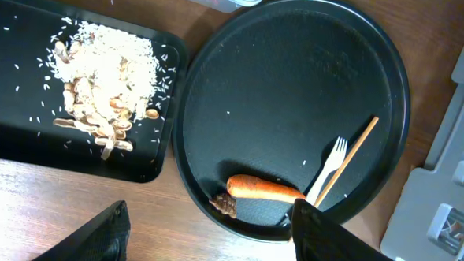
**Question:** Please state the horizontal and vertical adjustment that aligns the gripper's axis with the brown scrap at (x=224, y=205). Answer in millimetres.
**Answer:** It's 17mm right and 198mm down in the gripper's frame.

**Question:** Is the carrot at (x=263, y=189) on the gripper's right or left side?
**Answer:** Right, I think.

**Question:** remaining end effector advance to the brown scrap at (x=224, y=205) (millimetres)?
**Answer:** 208mm or so.

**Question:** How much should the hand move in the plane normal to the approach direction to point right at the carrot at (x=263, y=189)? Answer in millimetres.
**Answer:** The in-plane displacement from the gripper axis to the carrot at (x=263, y=189) amounts to 74mm right and 178mm down.

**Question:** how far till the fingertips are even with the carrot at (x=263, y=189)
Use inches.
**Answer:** Estimated 8.7in.

